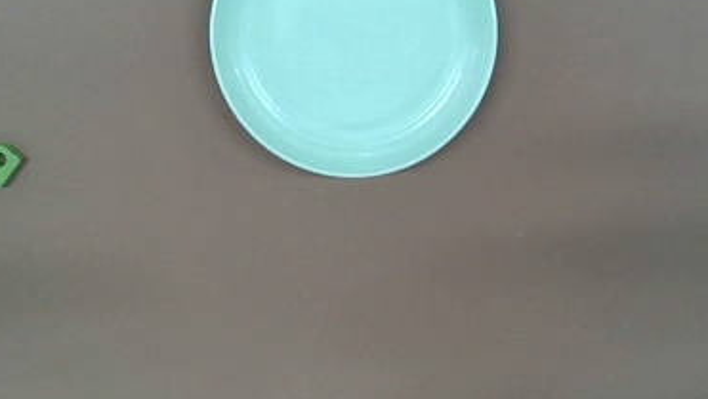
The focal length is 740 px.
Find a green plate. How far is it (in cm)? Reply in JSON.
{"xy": [354, 8], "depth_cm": 52.7}
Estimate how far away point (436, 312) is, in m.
0.592
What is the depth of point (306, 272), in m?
0.584
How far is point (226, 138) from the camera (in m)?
0.556
